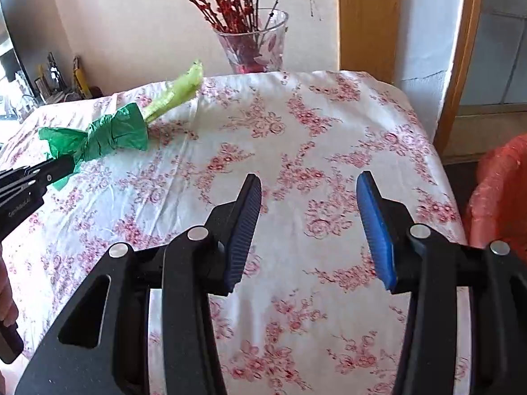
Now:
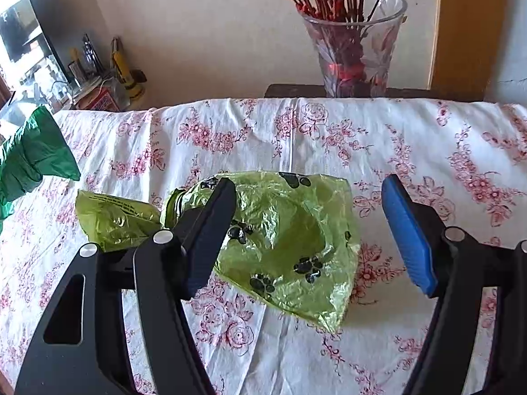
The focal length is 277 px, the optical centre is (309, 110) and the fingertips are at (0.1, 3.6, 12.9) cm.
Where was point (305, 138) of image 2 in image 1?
[204, 98]
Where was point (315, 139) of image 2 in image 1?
[210, 97]
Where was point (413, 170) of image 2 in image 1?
[263, 109]
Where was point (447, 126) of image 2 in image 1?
[287, 85]
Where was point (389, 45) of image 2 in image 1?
[276, 48]
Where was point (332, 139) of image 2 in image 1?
[219, 96]
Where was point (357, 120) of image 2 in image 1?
[233, 85]
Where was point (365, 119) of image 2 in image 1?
[237, 85]
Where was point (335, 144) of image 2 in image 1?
[220, 99]
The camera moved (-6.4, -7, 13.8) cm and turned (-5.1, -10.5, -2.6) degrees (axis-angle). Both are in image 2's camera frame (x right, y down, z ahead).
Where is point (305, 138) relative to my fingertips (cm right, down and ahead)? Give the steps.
In image 1: (204, 98)
Lens distortion: small
Corrected for the turn = (204, 98) rotated by (5.1, 10.5, 2.6) degrees = (259, 71)
Shift in y = 71 - 138 = -67 px
Pixels from centre = 71 - 110 = -39 px
Depth = (focal length * move down - pixels from centre * move ahead) / shift = (277 * (-7) - (-39) * 13.8) / (-67) = (-1939 - (-538.2)) / (-67) = -1400.8 / (-67) = 20.9 cm
Right of the camera = (x - centre x) * depth / focal length = (305 - 309) * 20.9 / 277 = -0.3 cm
Down from the camera = (y - centre y) * depth / focal length = (138 - 110) * 20.9 / 277 = 2.1 cm
Offset = (right, down, depth) - fingertips = (-0.3, 2.1, 20.9) - (0.1, 3.6, 12.9) = (-0.4, -1.5, 8.0) cm
Between the fingers? no
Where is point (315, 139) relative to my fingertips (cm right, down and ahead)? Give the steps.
In image 1: (210, 97)
Lens distortion: small
Corrected for the turn = (210, 97) rotated by (5.1, 10.5, 2.6) degrees = (265, 70)
Shift in y = 70 - 139 = -69 px
Pixels from centre = 70 - 110 = -40 px
Depth = (focal length * move down - pixels from centre * move ahead) / shift = (277 * (-7) - (-40) * 13.8) / (-69) = (-1939 - (-552)) / (-69) = -1387 / (-69) = 20.1 cm
Right of the camera = (x - centre x) * depth / focal length = (315 - 309) * 20.1 / 277 = 0.4 cm
Down from the camera = (y - centre y) * depth / focal length = (139 - 110) * 20.1 / 277 = 2.1 cm
Offset = (right, down, depth) - fingertips = (0.4, 2.1, 20.1) - (0.1, 3.6, 12.9) = (0.3, -1.5, 7.2) cm
Between the fingers? no
